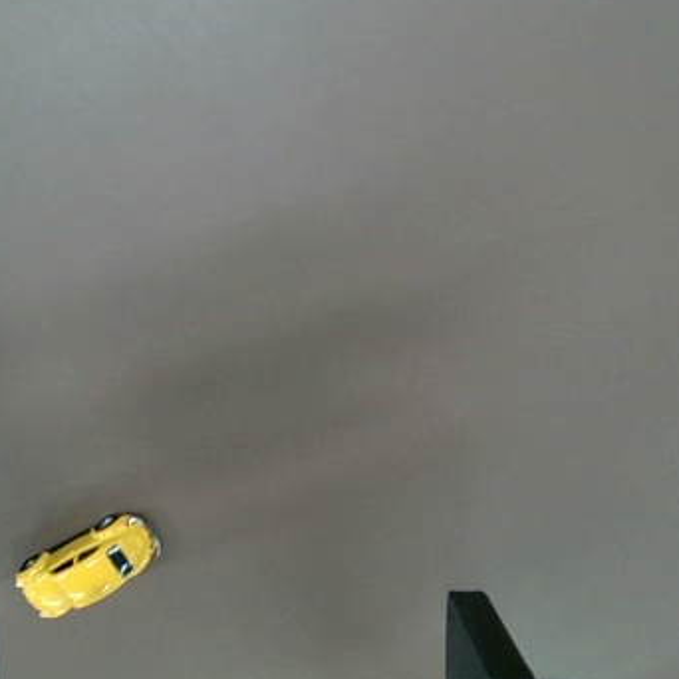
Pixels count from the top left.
The horizontal offset in the image from the tool tip to the yellow beetle car is thirteen centimetres left.
